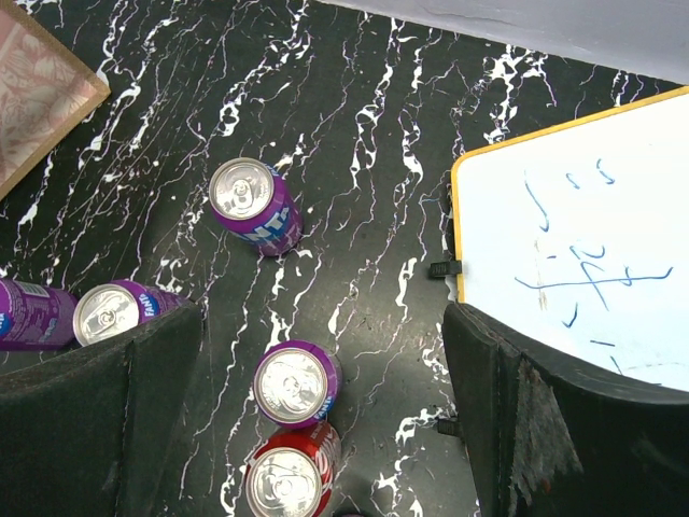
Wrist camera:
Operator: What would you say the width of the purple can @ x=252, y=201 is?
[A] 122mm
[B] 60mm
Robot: B
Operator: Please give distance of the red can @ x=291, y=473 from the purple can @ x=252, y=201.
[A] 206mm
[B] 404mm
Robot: A
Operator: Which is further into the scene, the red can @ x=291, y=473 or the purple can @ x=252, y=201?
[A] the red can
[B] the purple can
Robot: B
